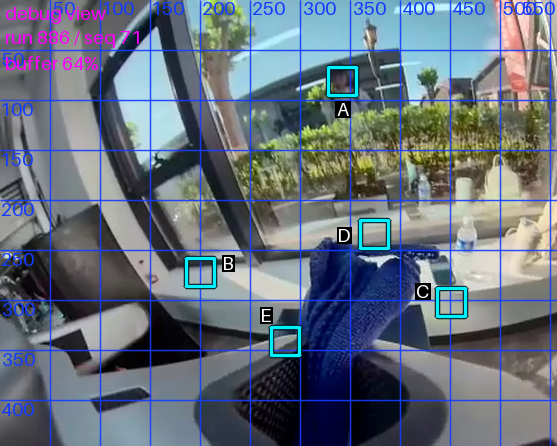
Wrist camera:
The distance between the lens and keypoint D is 853 mm.
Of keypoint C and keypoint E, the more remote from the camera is keypoint C.
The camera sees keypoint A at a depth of 681 mm.
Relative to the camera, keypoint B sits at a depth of 1306 mm.
